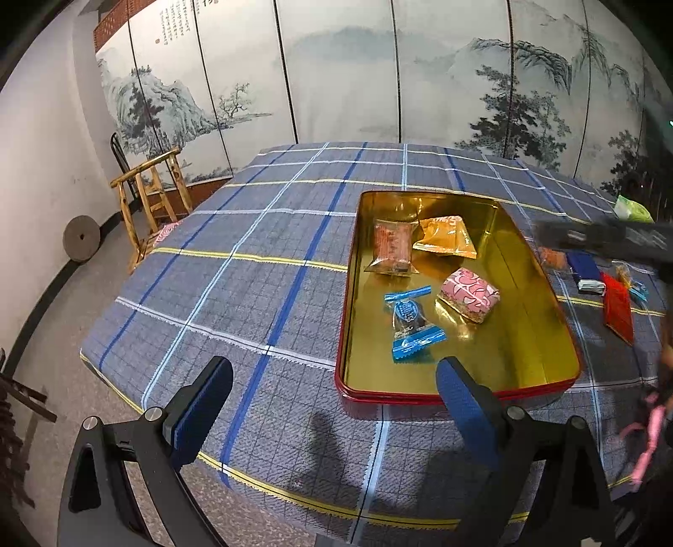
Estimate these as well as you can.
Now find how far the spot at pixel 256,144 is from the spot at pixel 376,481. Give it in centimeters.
145.6 centimeters
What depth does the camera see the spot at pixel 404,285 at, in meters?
0.248 meters
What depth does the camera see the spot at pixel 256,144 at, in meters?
1.196 meters
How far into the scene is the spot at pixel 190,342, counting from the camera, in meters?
0.222 meters
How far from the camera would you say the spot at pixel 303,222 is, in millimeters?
345 millimeters
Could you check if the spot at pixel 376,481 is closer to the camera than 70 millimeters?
no
